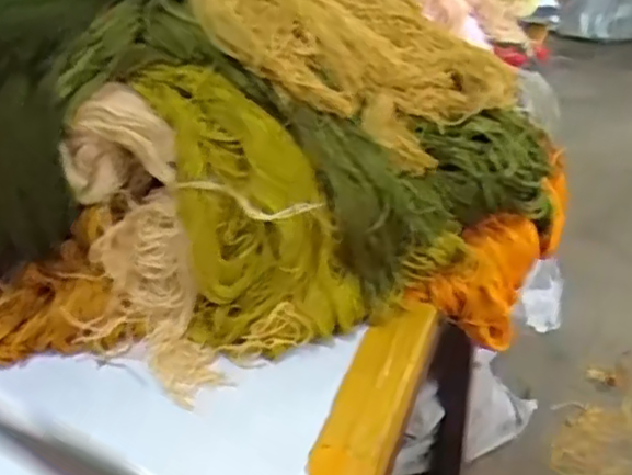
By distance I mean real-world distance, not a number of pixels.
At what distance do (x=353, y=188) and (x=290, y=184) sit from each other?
4.5cm

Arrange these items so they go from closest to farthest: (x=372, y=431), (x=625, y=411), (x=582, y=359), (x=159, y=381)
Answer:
(x=372, y=431) → (x=159, y=381) → (x=625, y=411) → (x=582, y=359)

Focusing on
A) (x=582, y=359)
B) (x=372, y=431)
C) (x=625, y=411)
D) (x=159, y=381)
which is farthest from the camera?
(x=582, y=359)

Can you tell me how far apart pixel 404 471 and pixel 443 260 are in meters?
0.69

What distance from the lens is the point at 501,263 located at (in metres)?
0.54

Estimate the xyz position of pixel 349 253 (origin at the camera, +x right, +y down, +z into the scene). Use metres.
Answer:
(0.024, 0.012, 0.513)

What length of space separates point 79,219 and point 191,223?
4.29 inches

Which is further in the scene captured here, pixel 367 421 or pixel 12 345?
pixel 12 345

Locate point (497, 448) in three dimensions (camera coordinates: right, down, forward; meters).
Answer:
(0.313, 0.362, 1.233)

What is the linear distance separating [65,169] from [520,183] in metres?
0.34

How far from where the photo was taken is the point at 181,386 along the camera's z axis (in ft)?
1.68

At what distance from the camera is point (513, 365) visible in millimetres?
1283

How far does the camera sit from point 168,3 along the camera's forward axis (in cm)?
50.0

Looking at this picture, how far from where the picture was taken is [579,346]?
1442 millimetres

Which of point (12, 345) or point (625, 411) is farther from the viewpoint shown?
point (625, 411)

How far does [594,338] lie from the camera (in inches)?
57.26

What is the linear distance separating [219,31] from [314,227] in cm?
15.0

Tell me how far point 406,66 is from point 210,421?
29.8 cm

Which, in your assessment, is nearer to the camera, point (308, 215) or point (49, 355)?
point (308, 215)

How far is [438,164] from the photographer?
0.52 metres

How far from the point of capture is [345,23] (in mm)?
534

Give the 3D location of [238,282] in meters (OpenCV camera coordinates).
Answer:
(-0.056, 0.032, 0.513)

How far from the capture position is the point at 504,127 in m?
0.56
